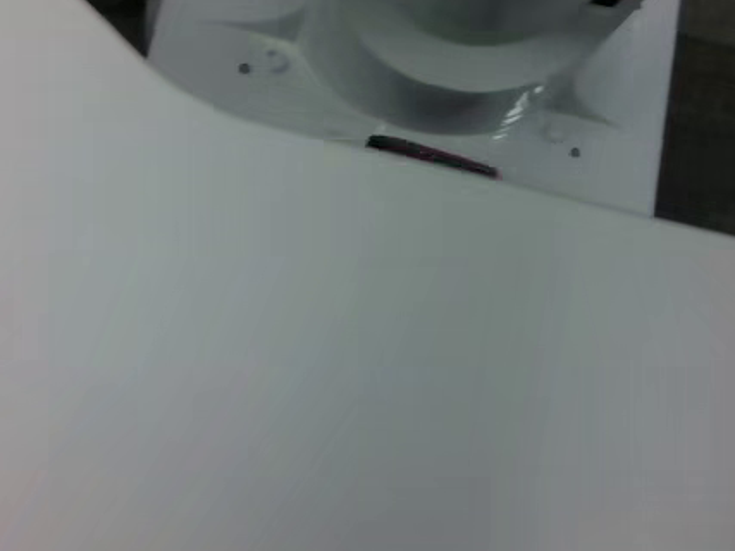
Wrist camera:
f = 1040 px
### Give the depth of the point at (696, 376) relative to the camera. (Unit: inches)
8.9

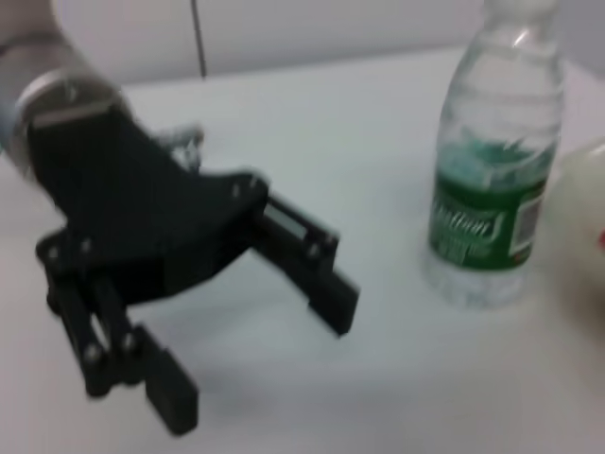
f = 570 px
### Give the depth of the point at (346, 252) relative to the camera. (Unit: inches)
15.3

